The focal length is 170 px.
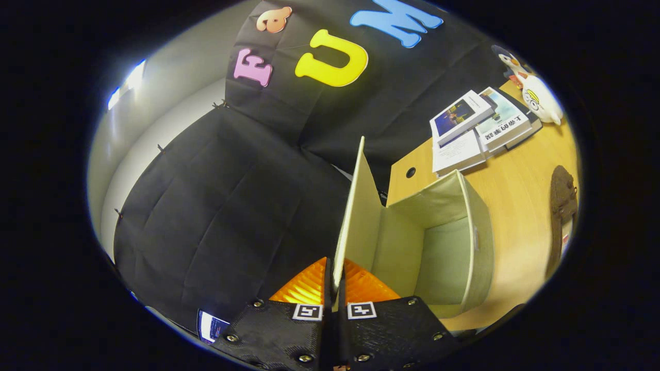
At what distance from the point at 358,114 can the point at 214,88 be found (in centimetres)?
165.0

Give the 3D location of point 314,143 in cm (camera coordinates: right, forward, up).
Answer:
(-12.7, 101.5, 34.9)

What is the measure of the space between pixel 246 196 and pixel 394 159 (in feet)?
2.73

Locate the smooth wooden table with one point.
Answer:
(521, 196)

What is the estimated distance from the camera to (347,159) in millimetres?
1034

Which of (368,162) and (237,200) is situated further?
(368,162)

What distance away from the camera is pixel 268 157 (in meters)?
0.92

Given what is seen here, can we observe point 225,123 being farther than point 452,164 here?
Yes

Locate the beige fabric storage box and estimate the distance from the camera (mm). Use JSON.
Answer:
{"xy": [454, 248], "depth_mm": 280}

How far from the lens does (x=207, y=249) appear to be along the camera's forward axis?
599 mm

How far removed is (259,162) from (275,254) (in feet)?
1.93

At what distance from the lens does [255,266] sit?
2.221ft

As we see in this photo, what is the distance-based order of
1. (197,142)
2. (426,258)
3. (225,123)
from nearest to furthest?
(426,258)
(197,142)
(225,123)

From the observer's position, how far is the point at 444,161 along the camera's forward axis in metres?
0.41

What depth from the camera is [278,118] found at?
92.6cm

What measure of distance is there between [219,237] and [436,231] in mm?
870

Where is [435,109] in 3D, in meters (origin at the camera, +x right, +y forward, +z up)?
(0.440, 0.556, 0.413)

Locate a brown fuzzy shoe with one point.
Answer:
(561, 200)

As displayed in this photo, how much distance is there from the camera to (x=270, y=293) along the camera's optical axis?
0.64m

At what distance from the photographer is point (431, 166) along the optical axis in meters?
0.57
